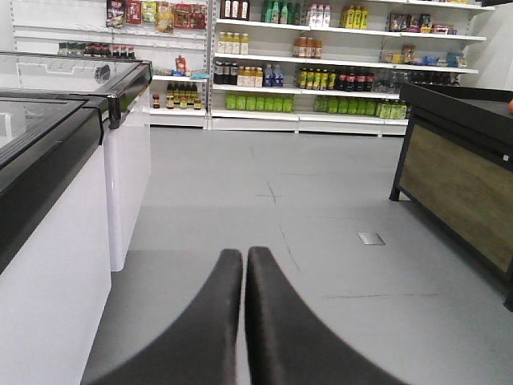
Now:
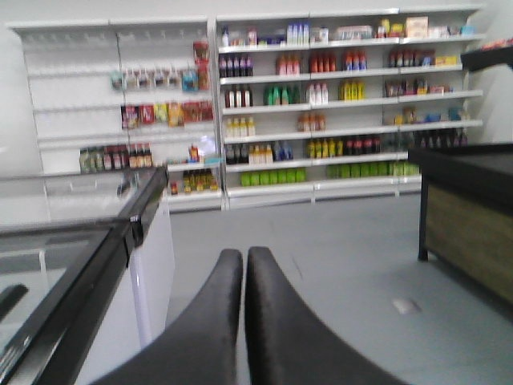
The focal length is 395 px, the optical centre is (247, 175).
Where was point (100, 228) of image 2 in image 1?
[74, 98]
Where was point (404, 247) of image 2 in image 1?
[378, 184]
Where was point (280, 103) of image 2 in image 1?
[278, 21]
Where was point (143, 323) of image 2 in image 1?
[113, 207]
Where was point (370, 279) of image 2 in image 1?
[341, 208]
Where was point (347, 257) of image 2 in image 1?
[322, 186]
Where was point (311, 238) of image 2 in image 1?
[289, 165]
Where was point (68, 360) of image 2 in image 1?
[28, 203]
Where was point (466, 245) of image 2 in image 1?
[439, 185]
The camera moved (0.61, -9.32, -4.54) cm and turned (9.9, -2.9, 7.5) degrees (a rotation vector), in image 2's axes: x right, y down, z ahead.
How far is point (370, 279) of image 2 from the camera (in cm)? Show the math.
In image 1: (341, 208)
Lens distortion: small
Without the rotation = (341, 208) rotated by (-9.9, 2.9, -7.5) degrees = (374, 265)
Parallax in y = 265 - 279 = -14 px
Pixels from centre = 265 - 175 = 90 px
Depth = (focal length * move down - pixels from centre * move ahead) / parallax = (395 * (-9.32) - 90 * (-4.54)) / (-14) = (-3681.4 - (-408.6)) / (-14) = -3272.8 / (-14) = 233.8 cm
